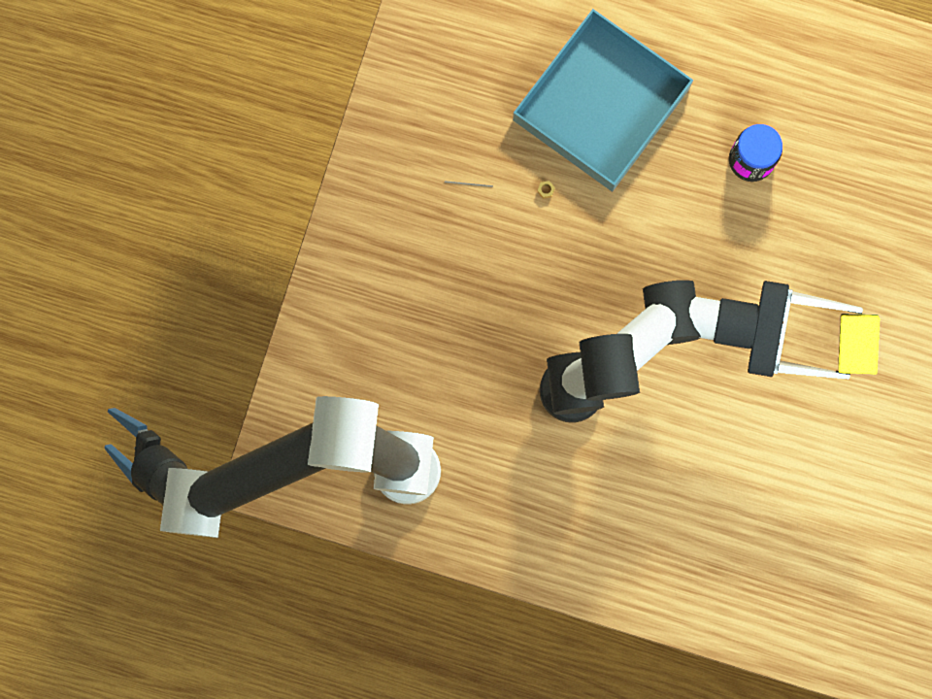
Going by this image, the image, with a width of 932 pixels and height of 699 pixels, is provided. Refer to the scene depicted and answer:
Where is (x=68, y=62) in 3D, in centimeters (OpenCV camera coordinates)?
(-87.8, -63.4, 384.8)

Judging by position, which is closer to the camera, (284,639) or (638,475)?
(638,475)

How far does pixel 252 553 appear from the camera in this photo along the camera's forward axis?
369.3 centimetres

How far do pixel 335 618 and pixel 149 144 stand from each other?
1.11m

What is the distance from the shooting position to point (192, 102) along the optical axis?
150.95 inches

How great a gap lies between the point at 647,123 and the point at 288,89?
1.15m

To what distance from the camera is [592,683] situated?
365.2 centimetres

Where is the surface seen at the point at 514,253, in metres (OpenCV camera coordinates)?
(0.080, -0.160, 2.909)

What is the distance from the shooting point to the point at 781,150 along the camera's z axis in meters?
2.83

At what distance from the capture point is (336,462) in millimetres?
2249

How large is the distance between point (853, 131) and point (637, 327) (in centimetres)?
59.3

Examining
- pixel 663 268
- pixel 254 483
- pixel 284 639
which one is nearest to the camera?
pixel 254 483

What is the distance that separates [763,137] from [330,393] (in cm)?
82.3

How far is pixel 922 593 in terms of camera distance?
282.7cm

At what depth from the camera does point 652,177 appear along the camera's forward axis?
2.93m

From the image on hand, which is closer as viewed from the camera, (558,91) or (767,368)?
(767,368)

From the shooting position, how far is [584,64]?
116.23 inches

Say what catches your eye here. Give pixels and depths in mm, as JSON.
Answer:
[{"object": "tray", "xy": [602, 99], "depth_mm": 2943}]
